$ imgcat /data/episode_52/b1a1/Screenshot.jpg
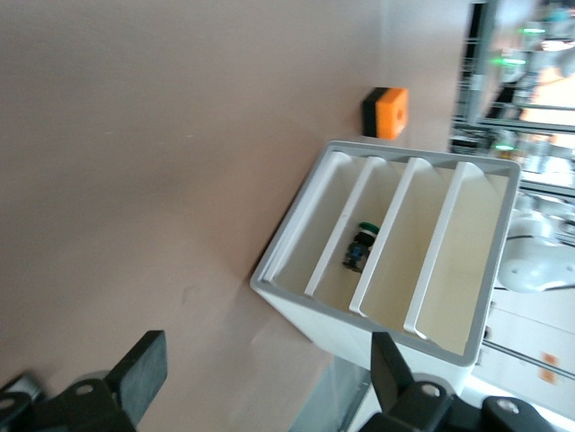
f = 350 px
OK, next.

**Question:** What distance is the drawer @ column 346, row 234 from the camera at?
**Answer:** About 20.8in

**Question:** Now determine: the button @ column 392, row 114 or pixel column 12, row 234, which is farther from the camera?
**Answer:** The button @ column 392, row 114

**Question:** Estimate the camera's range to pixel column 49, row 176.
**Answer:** About 10.2in

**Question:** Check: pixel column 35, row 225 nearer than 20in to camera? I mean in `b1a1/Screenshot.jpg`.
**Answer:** Yes

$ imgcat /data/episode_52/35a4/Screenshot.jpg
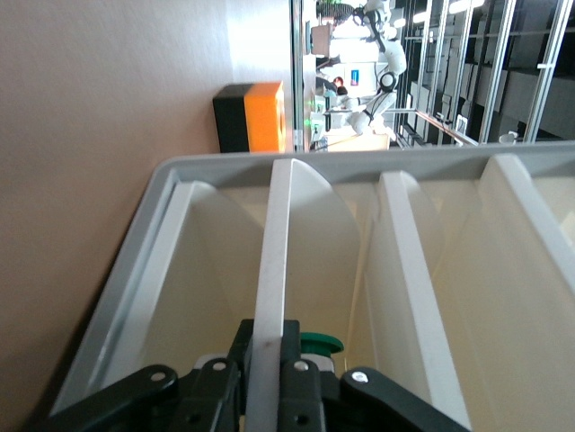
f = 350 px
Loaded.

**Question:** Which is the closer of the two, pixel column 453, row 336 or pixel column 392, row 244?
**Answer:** Pixel column 392, row 244

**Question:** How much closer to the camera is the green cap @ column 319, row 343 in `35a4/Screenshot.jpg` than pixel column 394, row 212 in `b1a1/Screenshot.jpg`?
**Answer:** 11.1in

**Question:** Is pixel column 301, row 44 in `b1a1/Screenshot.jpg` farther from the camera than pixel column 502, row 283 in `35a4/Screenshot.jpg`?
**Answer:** Yes

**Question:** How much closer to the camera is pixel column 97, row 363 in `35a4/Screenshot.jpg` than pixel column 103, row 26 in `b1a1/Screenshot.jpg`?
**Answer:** 4.7in

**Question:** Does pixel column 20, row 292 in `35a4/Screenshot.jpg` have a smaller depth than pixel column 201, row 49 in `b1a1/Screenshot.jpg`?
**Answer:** Yes

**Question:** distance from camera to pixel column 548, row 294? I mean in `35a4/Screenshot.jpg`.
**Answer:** About 6.5in

